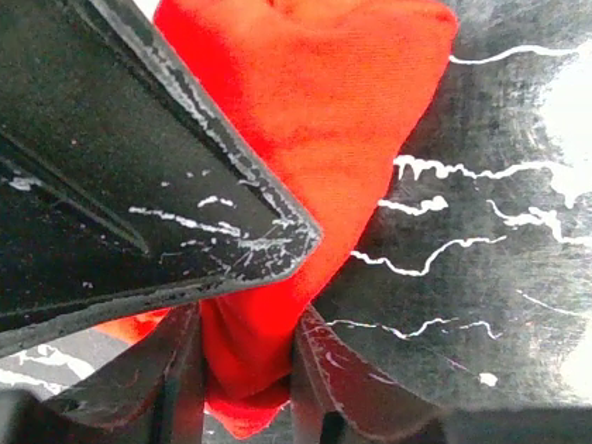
Estimate the camera's range to the spot at 537,234. 13.5 centimetres
Estimate the camera's range to the spot at 334,343. 10.4 centimetres
Estimate the camera's range to the spot at 7,247. 7.0 centimetres
Estimate the camera's range to the spot at 429,271. 14.4 centimetres
Estimate the camera's range to the spot at 465,147. 13.7 centimetres
